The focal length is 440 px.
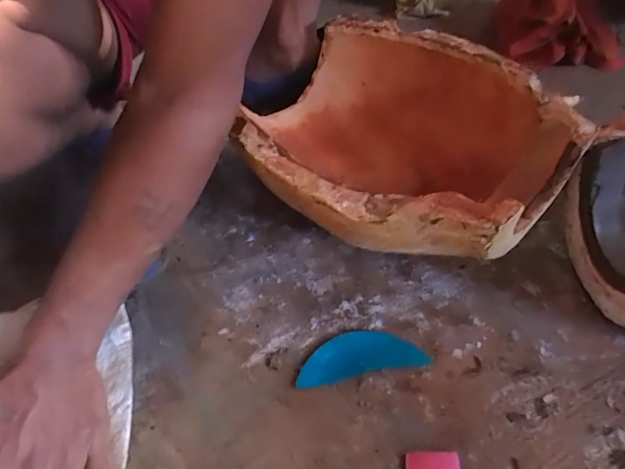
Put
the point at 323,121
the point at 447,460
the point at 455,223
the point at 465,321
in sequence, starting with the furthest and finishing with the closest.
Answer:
the point at 323,121 > the point at 465,321 > the point at 447,460 > the point at 455,223

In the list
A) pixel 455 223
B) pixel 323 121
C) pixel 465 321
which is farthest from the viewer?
pixel 323 121

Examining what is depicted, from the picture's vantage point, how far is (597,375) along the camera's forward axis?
0.403 m

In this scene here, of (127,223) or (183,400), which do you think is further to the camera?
(183,400)

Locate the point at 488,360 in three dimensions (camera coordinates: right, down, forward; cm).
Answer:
(16.3, 11.7, 40.5)

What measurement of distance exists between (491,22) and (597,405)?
0.691 m

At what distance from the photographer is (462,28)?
2.823 ft

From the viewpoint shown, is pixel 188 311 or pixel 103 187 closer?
pixel 103 187

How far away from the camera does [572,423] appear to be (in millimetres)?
372

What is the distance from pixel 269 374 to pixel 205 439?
74 mm

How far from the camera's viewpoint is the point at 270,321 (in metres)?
0.434

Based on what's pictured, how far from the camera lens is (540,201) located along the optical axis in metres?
0.396

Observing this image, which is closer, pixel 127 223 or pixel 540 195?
pixel 127 223

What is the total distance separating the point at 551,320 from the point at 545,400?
0.271ft

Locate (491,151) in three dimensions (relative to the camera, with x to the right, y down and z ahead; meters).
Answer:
(0.185, -0.086, 0.451)

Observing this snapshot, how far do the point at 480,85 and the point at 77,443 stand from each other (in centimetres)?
50.2

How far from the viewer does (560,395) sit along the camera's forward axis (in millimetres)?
384

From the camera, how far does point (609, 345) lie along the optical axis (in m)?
0.401

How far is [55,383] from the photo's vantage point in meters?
0.352

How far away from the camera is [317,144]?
1.919ft

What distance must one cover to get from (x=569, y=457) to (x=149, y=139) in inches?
16.19

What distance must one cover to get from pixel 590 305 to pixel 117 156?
443 mm

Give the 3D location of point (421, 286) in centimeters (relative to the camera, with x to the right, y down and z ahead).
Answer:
(11.5, 5.5, 45.8)
